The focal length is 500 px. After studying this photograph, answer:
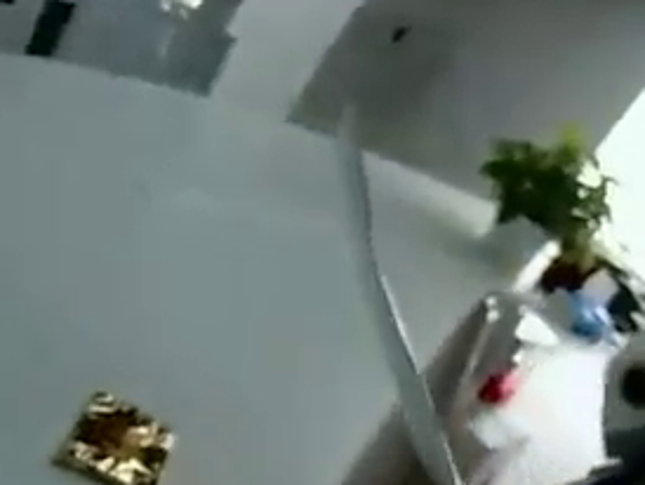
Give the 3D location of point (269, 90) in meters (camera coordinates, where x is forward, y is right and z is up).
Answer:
(2.907, -0.352, 0.911)

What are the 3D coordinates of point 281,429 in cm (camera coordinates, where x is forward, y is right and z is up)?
(33.7, -3.3, -12.9)

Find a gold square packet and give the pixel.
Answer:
(118, 443)

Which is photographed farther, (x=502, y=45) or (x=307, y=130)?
(x=502, y=45)

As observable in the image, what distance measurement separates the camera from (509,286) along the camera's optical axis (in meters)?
0.979

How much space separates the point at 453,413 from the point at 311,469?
131mm

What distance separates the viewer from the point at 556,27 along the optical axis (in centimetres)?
242.7

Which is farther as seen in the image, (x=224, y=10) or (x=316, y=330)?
(x=224, y=10)

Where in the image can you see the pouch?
(396,347)

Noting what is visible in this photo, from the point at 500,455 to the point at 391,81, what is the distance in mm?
3073

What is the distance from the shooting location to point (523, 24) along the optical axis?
2.553 metres

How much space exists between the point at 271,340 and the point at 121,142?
418 millimetres

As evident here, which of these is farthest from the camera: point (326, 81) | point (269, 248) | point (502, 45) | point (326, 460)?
point (326, 81)

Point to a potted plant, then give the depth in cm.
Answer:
(556, 194), 104.4 cm

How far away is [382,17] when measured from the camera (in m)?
3.150

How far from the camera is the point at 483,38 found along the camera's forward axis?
270.7 cm

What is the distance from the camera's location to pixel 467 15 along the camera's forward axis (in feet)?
9.131

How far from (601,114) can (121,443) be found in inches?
102.55

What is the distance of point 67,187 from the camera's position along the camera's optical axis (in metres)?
0.502

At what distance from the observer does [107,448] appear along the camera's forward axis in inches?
10.15
